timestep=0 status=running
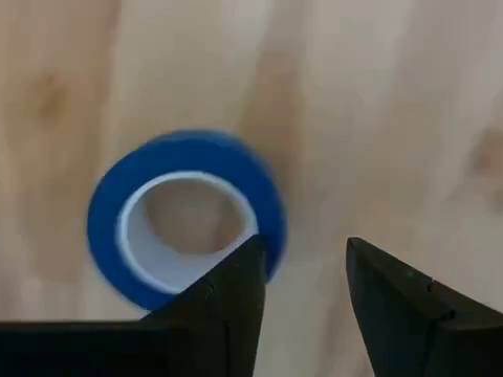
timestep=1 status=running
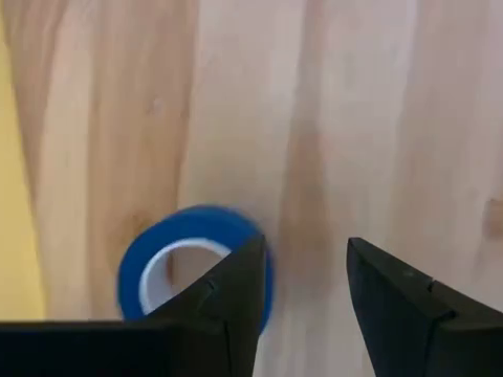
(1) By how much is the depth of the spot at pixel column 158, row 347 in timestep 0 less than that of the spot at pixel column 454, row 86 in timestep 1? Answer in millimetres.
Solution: 105 mm
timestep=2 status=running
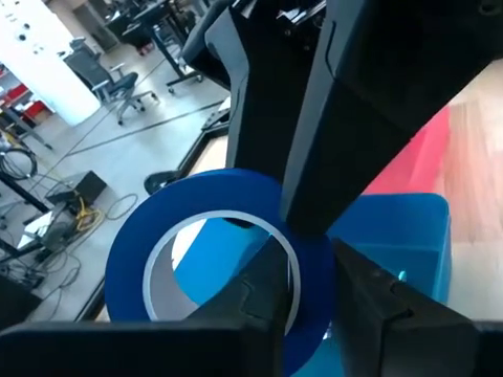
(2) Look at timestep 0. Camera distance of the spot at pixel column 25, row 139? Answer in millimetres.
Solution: 125 mm
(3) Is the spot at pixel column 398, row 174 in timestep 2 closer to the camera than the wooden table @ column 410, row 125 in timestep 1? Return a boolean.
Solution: False
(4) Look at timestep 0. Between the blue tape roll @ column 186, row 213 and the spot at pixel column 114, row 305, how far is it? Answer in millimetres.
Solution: 53 mm
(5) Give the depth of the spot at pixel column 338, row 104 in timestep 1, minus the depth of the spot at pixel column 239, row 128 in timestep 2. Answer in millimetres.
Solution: 25 mm
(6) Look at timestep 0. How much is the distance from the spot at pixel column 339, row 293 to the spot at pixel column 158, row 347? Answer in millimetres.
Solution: 134 mm
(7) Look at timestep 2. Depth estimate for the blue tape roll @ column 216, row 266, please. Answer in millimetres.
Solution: 399 mm
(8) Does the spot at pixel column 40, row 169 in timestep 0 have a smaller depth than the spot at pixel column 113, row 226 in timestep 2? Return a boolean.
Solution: True
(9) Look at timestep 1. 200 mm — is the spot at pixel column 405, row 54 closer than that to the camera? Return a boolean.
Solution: True
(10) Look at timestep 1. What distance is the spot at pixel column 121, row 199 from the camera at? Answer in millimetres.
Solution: 158 mm
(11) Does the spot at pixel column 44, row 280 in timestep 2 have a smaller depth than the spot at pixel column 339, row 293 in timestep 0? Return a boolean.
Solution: False
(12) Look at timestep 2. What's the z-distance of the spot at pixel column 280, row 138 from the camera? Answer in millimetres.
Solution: 128 mm
